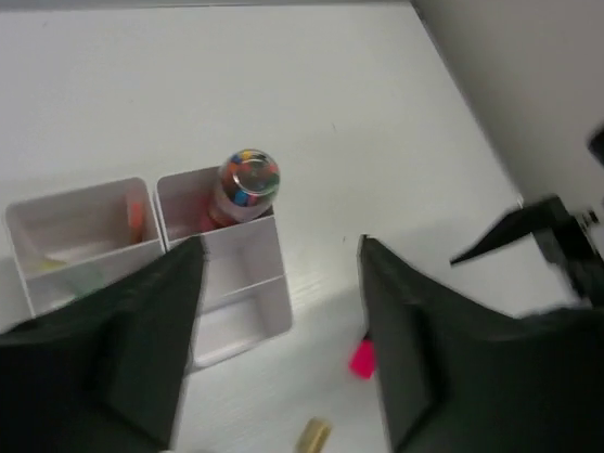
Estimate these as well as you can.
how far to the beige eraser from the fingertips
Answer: around 33.5 centimetres
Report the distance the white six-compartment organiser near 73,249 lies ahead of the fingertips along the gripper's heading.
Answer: around 13.6 centimetres
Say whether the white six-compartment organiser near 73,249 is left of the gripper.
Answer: yes
